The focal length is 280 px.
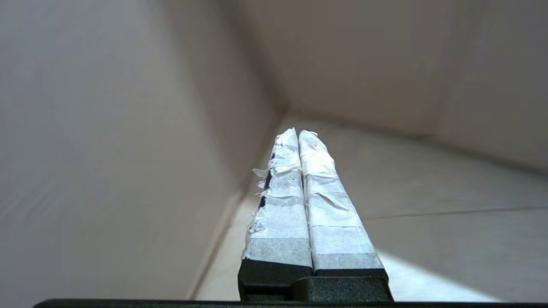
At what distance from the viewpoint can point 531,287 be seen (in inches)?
23.43

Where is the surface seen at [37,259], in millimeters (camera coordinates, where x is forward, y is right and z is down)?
(380, -331, 142)

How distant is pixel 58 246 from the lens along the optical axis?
1.313 ft

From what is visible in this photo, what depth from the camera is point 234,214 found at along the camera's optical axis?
83.8 cm

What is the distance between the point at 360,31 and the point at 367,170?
0.411 meters

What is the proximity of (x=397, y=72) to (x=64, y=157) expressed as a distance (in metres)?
0.605

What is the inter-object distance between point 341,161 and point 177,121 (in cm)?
49.1

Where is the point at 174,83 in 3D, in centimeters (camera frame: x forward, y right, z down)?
(51.3, -18.6, -13.7)

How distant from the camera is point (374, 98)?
0.685 m

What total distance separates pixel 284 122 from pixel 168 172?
1.600 feet

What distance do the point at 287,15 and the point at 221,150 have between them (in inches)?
13.58

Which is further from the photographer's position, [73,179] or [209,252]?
[209,252]

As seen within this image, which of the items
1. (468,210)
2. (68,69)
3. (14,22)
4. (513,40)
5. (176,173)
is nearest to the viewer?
(14,22)

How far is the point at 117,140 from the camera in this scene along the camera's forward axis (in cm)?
44.0

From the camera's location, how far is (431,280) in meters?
0.654

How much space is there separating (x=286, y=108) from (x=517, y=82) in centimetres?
62.8

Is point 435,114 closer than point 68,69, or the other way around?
point 68,69

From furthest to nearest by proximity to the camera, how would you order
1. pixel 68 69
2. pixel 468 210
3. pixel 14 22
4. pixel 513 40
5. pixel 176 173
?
pixel 468 210 > pixel 176 173 > pixel 513 40 > pixel 68 69 > pixel 14 22

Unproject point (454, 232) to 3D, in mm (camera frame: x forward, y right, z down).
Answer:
(678, 440, 187)

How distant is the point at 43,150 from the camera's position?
1.156ft

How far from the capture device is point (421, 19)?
17.38 inches

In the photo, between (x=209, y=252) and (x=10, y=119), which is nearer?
(x=10, y=119)

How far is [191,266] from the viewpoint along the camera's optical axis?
70.7 centimetres
